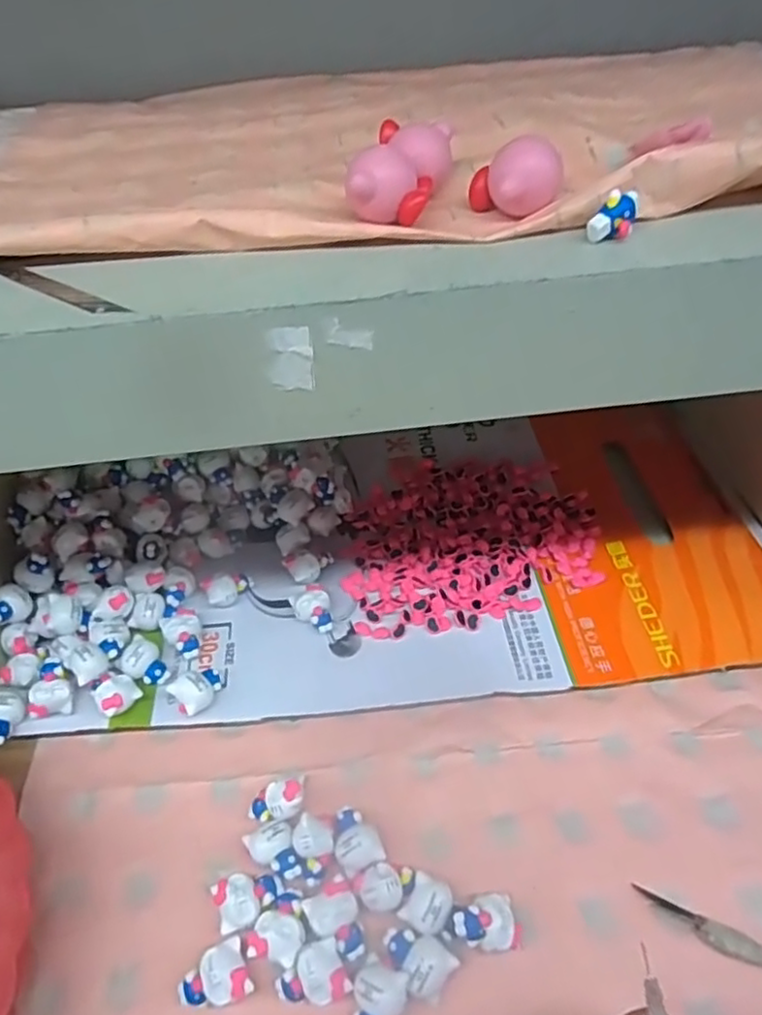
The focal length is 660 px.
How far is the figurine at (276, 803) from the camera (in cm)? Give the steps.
Edges: (250, 804), (302, 804)
True size ≈ 3.0 cm
Size in pixels = 302 − 250 = 52 px
Distance from the camera = focal length × true size ÷ size in pixels = 660 × 3.0 ÷ 52 = 38.1 cm
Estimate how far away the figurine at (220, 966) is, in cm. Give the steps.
Edges: (177, 990), (249, 970)
True size ≈ 3.6 cm
Size in pixels = √((249 − 177)² + (990 − 970)²) = 75 px
Distance from the camera = focal length × true size ÷ size in pixels = 660 × 3.6 ÷ 75 = 31.7 cm
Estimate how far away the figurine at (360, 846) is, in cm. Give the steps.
Edges: (339, 810), (368, 867)
True size ≈ 3.5 cm
Size in pixels = √((368 − 339)² + (867 − 810)²) = 64 px
Distance from the camera = focal length × true size ÷ size in pixels = 660 × 3.5 ÷ 64 = 36.1 cm
